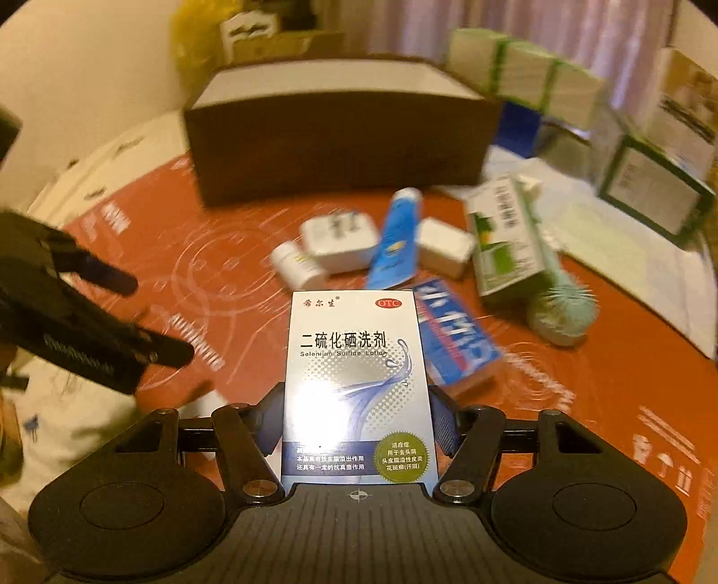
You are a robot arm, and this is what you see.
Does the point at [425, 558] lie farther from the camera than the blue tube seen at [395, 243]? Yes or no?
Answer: no
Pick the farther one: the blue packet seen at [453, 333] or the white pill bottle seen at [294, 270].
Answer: the white pill bottle
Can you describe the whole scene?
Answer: A black gripper holds a white and blue box with Chinese writing in front of a table with an orange-red covering. On the table are a blue tube, white blocks, a small white bottle, other cartons and a large brown open box. Part of another black robotic device reaches in from the left.
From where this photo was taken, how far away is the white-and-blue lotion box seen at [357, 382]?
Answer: 4.8 inches
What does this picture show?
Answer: It shows a black two-fingered gripper holding a box of lotion with Chinese labelling over a table covered with small household items and boxes.
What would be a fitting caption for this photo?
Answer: A robot gripper holds a medicine box above a cluttered table.
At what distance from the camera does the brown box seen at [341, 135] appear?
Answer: 12.0 inches
